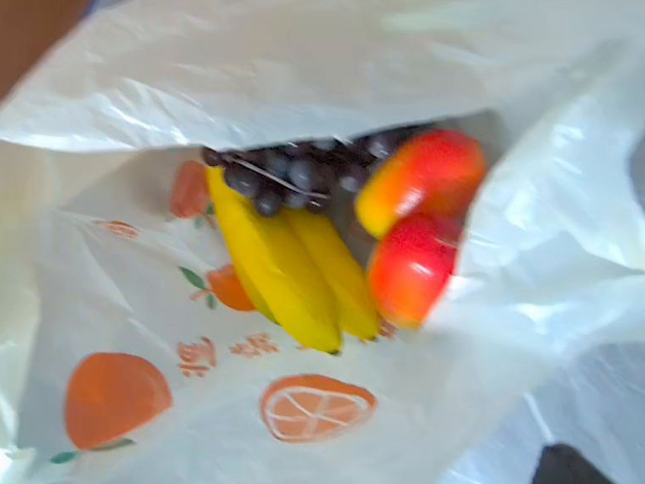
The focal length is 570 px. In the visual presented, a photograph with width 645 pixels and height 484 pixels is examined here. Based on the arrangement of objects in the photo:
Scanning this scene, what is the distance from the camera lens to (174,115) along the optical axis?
162mm

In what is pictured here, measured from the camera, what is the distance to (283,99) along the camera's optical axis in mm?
168

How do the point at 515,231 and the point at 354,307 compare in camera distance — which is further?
the point at 354,307

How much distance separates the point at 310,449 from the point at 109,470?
0.295ft

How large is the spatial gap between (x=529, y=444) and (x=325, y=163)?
17.7cm

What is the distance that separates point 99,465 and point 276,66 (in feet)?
0.619

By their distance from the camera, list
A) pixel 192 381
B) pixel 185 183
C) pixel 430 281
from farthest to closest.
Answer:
1. pixel 185 183
2. pixel 192 381
3. pixel 430 281

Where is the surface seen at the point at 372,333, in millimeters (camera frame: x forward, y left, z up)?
(335, -25, -46)

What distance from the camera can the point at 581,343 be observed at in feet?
0.783

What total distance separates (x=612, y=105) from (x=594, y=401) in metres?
0.177

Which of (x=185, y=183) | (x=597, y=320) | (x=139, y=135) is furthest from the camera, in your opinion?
(x=185, y=183)

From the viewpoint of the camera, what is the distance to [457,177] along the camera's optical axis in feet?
1.046

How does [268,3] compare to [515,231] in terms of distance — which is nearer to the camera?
[268,3]

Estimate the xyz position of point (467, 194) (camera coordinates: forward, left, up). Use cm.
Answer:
(32.2, -7.7, 2.6)

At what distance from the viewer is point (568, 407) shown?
32.9cm

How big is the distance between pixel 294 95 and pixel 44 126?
0.251ft

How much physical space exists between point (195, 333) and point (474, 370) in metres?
0.167

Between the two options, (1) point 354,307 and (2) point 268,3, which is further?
(1) point 354,307

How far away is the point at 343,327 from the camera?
0.336m

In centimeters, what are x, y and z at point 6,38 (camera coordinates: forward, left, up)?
(53.4, 33.1, 19.8)

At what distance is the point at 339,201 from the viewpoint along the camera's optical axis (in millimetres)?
394

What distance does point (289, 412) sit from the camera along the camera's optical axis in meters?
0.298

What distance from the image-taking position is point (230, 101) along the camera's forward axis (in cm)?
16.6
